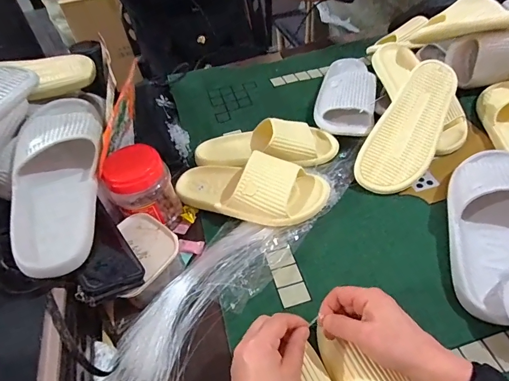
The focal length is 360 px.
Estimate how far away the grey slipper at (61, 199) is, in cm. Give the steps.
Edges: (62, 98), (48, 278)
Real span across the view ≈ 24.3 cm
Apparent span = √((62 − 48)² + (278 − 98)²) = 181 px
Distance = focal length × real span ÷ apparent span = 360 × 24.3 ÷ 181 = 48.3 cm
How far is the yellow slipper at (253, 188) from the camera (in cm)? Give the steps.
Edges: (185, 171), (323, 207)
Real span across the view ≈ 23.4 cm
Apparent span = √((323 − 185)² + (207 − 171)²) = 143 px
Distance = focal length × real span ÷ apparent span = 360 × 23.4 ÷ 143 = 58.9 cm
